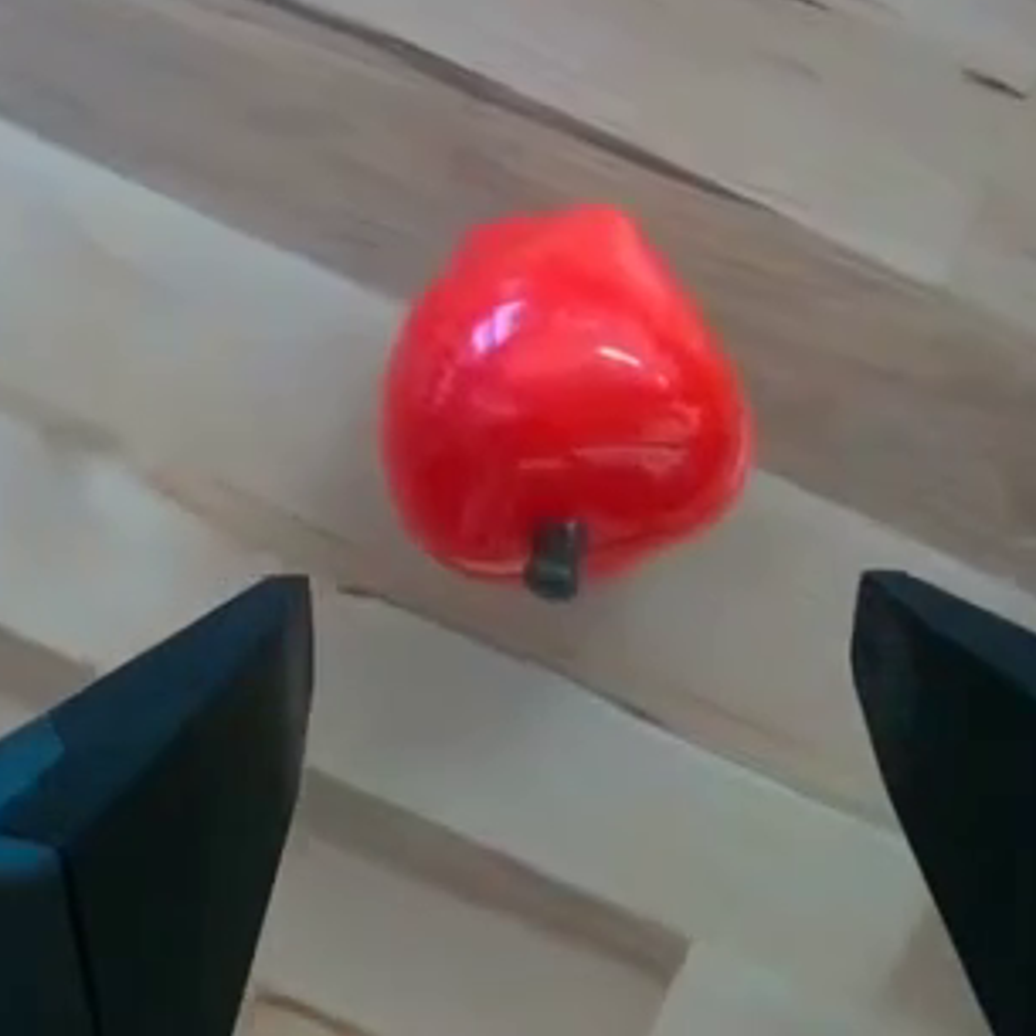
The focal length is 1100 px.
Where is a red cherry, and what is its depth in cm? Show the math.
Location: (565, 422)
Opposite edges: (462, 244), (631, 566)
Span in pixels = sqrt((631 - 462)^2 + (566 - 244)^2) = 364 px
True span ≈ 5.4 cm
Distance = focal length * true span / span in pixels = 1100 * 5.4 / 364 = 16.3 cm
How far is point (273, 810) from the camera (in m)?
0.091
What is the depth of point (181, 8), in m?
0.201
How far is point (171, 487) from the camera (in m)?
0.208
